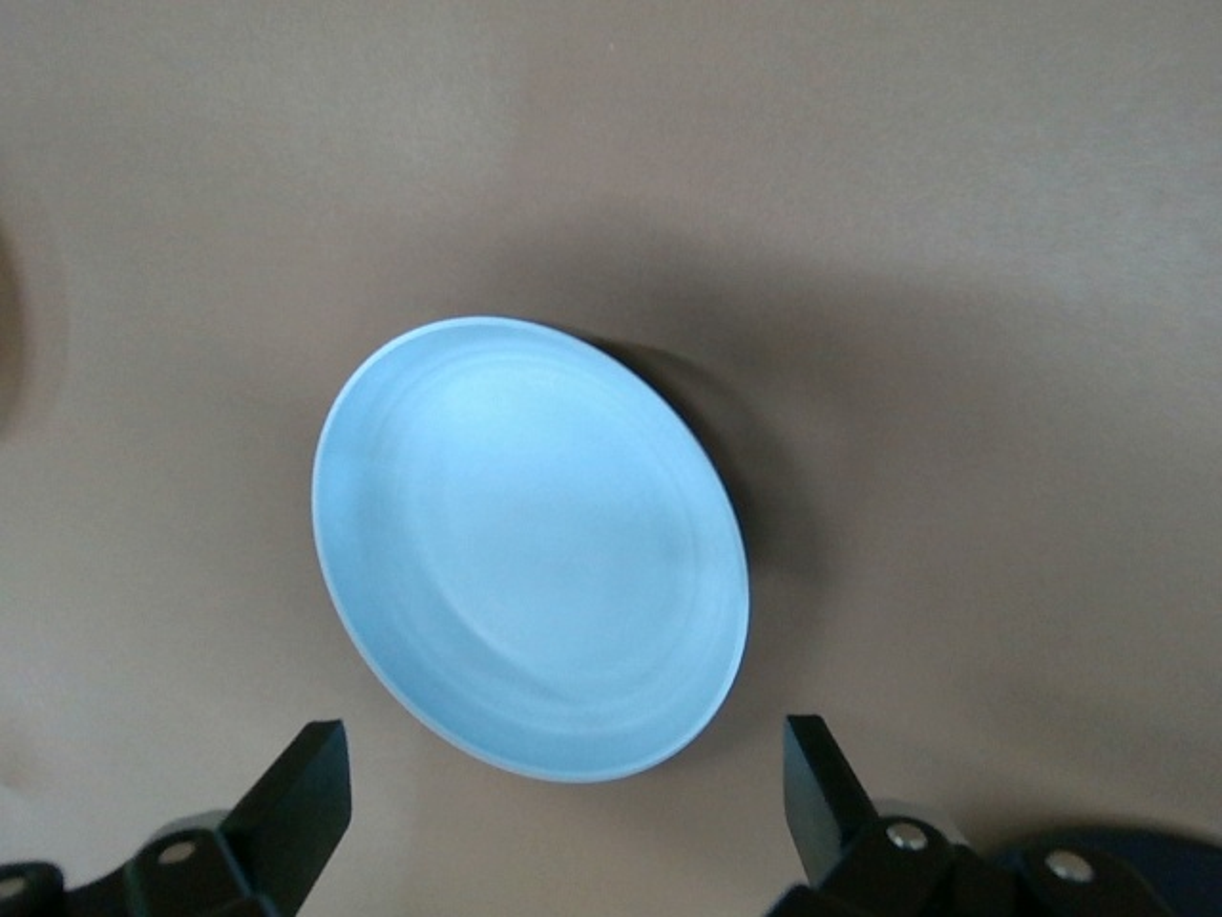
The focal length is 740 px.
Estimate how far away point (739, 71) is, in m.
0.248
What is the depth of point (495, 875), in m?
0.385
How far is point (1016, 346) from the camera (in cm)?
23.4
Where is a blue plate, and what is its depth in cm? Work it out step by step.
Pixel: (531, 547)
Edges: (354, 373), (707, 725)
Size in the image = √((707 - 354)² + (725 - 373)²) = 499 px
Actual size ≈ 19.8 cm
Depth = focal length · actual size / size in the image = 740 · 19.8 / 499 = 29.4 cm
